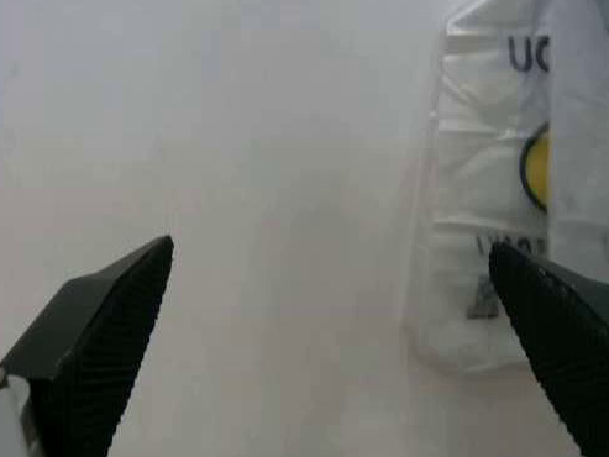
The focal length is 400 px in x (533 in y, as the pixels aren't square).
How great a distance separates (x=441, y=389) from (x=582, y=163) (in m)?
0.281

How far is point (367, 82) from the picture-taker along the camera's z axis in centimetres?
47.7

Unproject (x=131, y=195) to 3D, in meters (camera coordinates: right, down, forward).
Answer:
(-0.222, -0.031, 0.509)

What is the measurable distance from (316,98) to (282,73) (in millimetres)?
46

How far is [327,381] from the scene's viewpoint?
56.7 centimetres

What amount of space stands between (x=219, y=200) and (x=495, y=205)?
1.107 ft

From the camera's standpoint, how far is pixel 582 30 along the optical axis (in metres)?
0.429

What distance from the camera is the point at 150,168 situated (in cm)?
50.3

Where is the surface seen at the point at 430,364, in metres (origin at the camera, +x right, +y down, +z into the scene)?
(0.176, 0.144, 0.558)

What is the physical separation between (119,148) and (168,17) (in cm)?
13.4

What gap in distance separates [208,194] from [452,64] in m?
0.312

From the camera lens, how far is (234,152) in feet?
1.642

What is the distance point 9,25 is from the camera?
441 mm

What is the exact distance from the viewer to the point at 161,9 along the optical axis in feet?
1.484

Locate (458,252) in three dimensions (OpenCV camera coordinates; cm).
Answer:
(18.8, 2.3, 49.1)

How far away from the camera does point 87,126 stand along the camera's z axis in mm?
476

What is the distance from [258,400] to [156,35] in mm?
389

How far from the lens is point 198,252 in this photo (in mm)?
530
